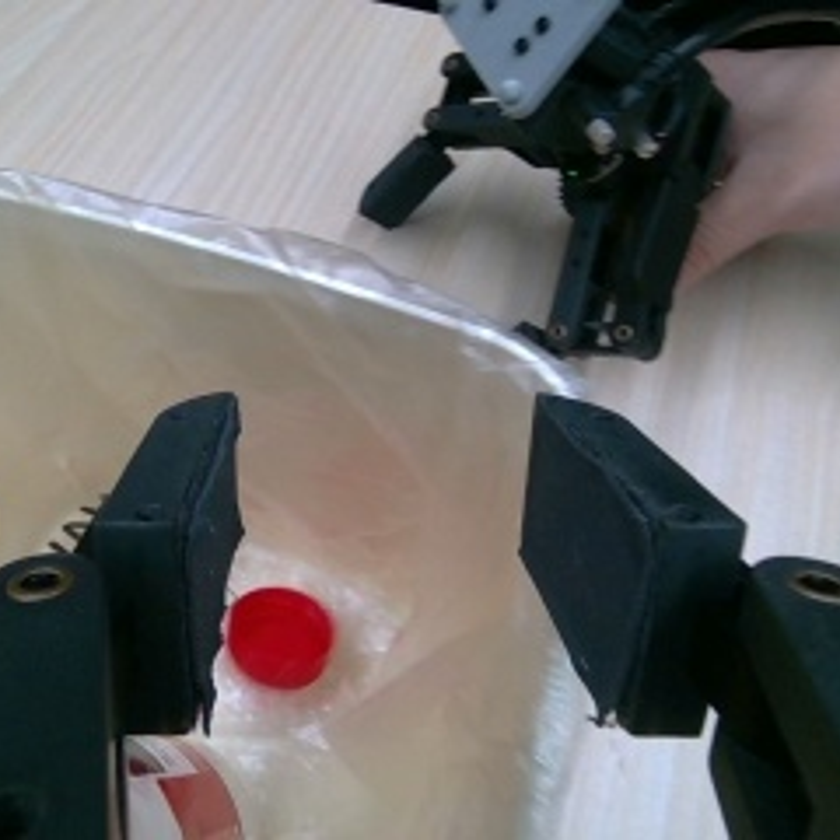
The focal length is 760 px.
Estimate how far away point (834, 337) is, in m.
0.300
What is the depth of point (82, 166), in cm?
36.6
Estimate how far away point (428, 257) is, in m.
0.335
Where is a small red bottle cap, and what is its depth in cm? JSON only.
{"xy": [278, 638], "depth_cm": 23.3}
